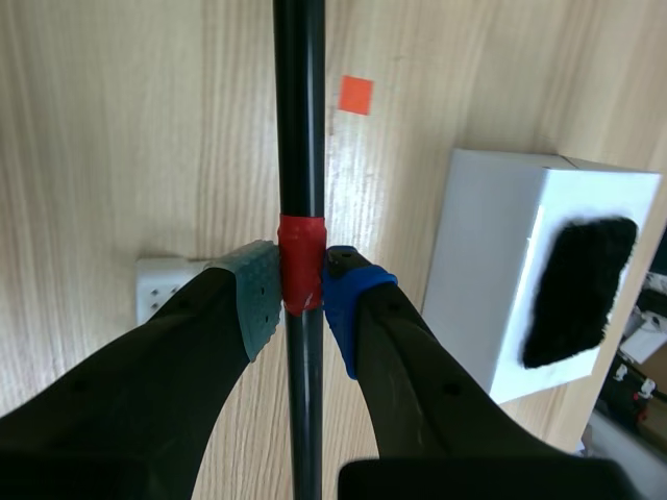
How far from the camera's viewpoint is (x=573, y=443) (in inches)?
20.35

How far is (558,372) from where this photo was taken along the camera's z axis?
0.28 metres

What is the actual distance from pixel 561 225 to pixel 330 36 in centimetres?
16.4

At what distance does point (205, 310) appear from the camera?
8.2 centimetres

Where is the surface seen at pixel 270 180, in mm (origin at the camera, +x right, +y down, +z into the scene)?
(-39, -38, 230)

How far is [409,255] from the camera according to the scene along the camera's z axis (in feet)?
0.95

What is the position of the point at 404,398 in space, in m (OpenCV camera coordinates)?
(0.011, 0.025, 0.068)

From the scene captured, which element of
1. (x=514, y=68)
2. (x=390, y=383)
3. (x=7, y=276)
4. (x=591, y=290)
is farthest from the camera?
(x=514, y=68)

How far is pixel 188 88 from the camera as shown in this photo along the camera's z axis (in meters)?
0.20

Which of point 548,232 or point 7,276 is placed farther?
point 548,232

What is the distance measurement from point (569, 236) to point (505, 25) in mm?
143

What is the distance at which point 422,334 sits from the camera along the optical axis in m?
0.08

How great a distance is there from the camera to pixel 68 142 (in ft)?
0.60

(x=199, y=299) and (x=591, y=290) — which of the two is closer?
(x=199, y=299)

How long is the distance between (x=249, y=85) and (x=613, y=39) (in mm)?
280

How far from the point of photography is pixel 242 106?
0.21m

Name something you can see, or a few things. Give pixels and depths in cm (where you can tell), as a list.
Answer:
- long black rod (299,126): 9.8 cm
- stand (161,297)

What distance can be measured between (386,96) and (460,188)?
0.253 ft
